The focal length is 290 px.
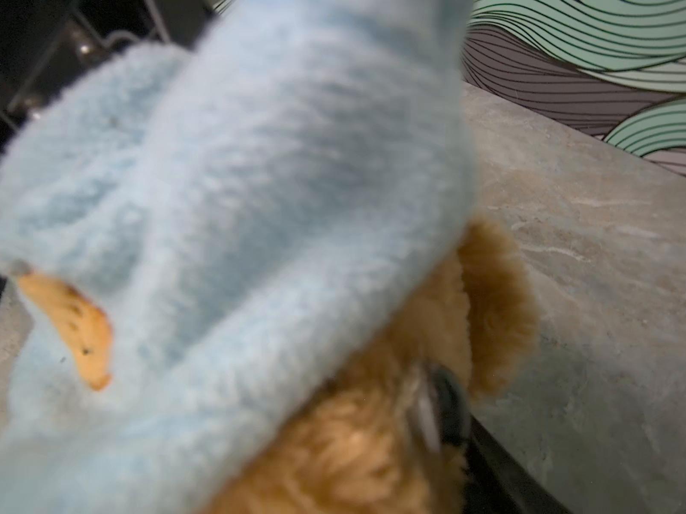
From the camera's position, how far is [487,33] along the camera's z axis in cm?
52.1

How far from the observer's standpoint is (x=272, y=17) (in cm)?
3.9

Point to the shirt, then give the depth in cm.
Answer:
(222, 178), 3.9 cm

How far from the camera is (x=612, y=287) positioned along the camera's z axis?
0.839 ft

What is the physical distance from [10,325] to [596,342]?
0.49m

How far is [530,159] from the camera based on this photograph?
381mm

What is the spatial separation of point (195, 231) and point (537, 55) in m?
0.61

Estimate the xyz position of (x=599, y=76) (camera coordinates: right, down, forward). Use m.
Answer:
(0.356, -0.236, 0.412)

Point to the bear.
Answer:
[355,454]

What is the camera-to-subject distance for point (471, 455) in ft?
0.21

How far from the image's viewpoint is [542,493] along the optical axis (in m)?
0.06

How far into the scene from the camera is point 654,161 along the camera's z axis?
0.39 meters

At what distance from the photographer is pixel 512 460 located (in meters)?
0.06

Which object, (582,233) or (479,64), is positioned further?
(479,64)

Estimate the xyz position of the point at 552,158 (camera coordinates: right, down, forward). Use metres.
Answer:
(0.266, -0.119, 0.378)

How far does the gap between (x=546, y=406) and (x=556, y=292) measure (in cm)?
9.7

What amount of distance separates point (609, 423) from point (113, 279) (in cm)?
27.1

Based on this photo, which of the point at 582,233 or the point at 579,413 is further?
the point at 582,233

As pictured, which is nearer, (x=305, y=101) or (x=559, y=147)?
(x=305, y=101)
